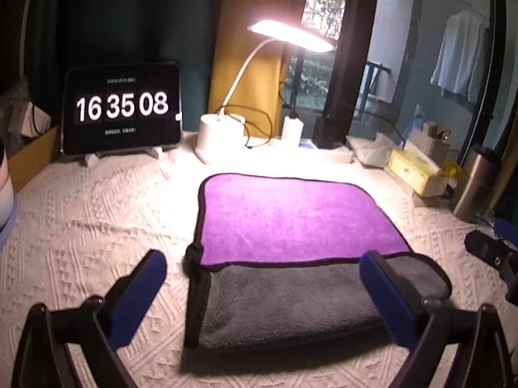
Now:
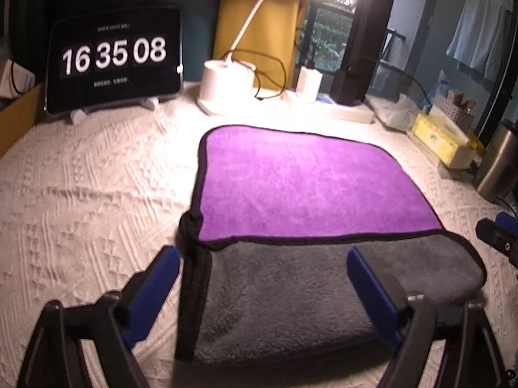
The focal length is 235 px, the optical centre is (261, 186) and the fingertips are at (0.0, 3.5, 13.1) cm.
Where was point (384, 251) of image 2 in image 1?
[349, 271]
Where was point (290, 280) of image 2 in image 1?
[270, 293]
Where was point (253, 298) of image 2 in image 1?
[241, 305]
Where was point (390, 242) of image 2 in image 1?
[356, 264]
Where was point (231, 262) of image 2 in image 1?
[225, 279]
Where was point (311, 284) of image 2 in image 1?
[286, 295]
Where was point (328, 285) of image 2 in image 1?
[299, 295]
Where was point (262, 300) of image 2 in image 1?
[248, 306]
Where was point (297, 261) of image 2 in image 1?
[276, 279]
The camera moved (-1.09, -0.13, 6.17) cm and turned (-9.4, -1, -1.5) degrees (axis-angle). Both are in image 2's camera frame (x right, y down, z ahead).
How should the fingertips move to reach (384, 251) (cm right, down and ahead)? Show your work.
Same point in image 1: (349, 271)
Lens distortion: too large to triangulate
Estimated depth ≈ 18.8 cm
Right of the camera ≈ 11.3 cm
Down from the camera ≈ 6.0 cm
Offset = (right, down, depth) − fingertips = (11.3, 6.0, 18.8) − (0.0, 3.5, 13.1) = (11.3, 2.5, 5.7) cm
Would the fingertips close on that exact spot? no
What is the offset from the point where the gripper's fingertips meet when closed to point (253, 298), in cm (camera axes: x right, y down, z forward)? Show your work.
Same point in image 1: (241, 305)
Lens distortion: too large to triangulate
Estimated depth ≈ 13.8 cm
Right of the camera ≈ -0.5 cm
Down from the camera ≈ 7.2 cm
Offset = (right, down, depth) − fingertips = (-0.5, 7.2, 13.8) − (0.0, 3.5, 13.1) = (-0.5, 3.7, 0.7) cm
Would the fingertips close on that exact spot? no
